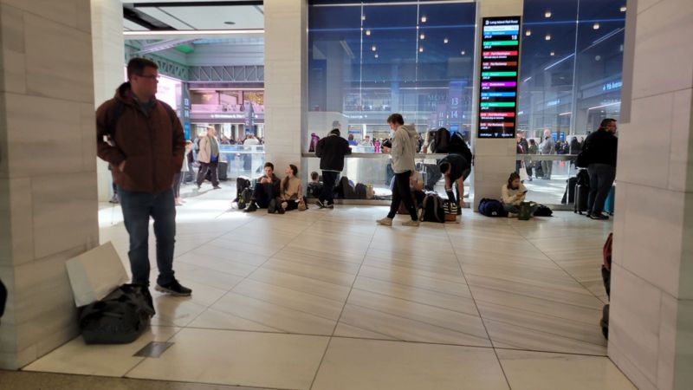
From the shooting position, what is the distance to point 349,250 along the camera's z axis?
5898 mm

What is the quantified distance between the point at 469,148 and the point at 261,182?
4.30 meters

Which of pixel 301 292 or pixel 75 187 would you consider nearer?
pixel 75 187

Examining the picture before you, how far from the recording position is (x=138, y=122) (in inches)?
139

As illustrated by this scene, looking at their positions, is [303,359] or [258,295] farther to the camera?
[258,295]

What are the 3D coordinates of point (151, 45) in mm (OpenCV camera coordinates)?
(-9086, -6950, 22344)

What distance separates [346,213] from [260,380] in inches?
264

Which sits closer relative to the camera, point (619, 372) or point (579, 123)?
point (619, 372)

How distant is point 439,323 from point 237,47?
27645mm

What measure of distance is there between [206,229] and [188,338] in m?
4.30

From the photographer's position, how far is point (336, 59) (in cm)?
1116

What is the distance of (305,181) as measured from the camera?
1075cm

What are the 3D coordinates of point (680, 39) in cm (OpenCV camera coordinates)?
(157, -73, 226)

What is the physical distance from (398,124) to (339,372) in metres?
5.56

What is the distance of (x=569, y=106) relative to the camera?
1070 cm

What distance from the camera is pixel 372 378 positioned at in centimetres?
262

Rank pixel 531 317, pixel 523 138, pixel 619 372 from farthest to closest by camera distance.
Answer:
pixel 523 138 → pixel 531 317 → pixel 619 372

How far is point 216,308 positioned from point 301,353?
1.10m

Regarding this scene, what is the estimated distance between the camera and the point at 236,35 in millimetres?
12984

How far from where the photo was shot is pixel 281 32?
1015 cm

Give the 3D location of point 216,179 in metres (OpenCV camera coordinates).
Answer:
(-3.71, -0.43, 13.69)

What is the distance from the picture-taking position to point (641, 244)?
2592 millimetres

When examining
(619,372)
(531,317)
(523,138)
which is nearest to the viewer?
(619,372)
